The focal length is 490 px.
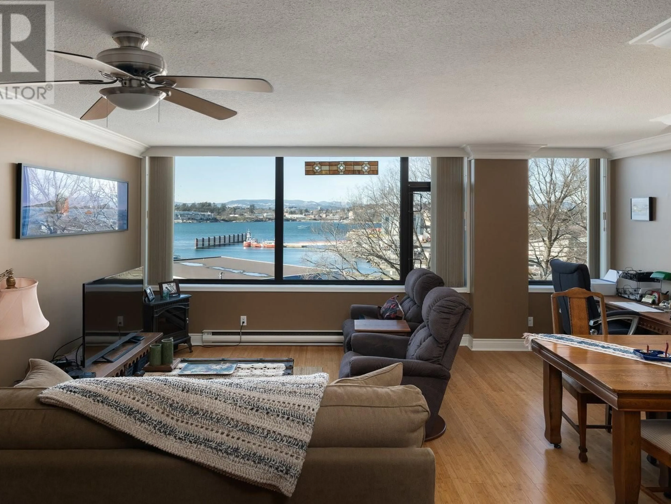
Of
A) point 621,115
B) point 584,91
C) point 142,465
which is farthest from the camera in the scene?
point 621,115

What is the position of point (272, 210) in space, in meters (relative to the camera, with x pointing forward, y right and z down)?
(6.32, -0.82, -0.54)

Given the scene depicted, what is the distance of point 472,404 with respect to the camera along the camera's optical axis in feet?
13.3

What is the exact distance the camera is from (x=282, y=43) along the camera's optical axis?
247cm

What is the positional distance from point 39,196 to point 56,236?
0.42 metres

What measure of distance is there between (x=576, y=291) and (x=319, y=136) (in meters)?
2.93

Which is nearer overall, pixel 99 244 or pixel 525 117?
pixel 525 117

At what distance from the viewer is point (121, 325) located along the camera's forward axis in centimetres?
432

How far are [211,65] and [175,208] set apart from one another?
3.79 metres

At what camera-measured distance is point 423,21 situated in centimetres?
219

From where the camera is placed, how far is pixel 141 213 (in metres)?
6.06

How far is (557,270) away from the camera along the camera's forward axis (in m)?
4.75

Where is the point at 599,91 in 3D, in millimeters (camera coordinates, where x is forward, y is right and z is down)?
(3305, 1815, -1102)

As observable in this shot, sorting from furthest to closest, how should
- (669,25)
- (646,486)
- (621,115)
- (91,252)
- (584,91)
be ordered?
(91,252)
(621,115)
(584,91)
(646,486)
(669,25)

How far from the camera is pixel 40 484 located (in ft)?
4.72

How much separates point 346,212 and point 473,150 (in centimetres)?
174

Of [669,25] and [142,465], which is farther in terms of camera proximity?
[669,25]

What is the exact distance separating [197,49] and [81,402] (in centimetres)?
187

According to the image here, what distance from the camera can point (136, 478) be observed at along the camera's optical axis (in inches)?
56.8

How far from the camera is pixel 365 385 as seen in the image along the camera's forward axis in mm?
1718

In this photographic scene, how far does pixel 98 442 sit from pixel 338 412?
725mm

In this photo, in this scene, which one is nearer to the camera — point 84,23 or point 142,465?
point 142,465

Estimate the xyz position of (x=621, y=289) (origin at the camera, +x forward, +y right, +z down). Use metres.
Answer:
(5.63, 3.34, 0.43)
